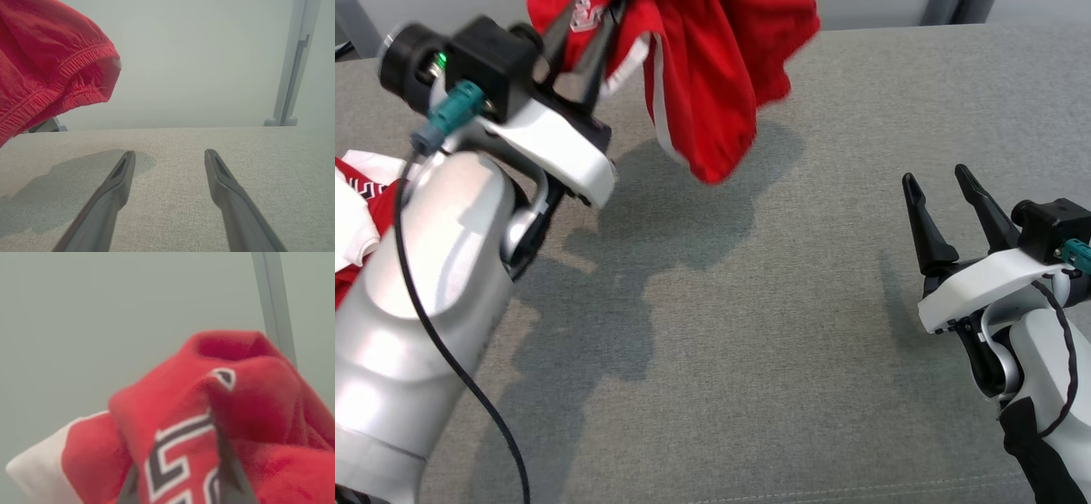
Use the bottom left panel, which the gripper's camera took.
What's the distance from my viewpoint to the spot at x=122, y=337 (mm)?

577 mm

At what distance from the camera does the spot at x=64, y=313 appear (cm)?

53.2 cm

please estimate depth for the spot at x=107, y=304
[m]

0.562 m

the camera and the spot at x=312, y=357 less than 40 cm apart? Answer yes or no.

No

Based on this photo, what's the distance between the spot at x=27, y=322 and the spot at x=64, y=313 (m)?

0.050 m

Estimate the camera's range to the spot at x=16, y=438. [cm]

51.7 cm

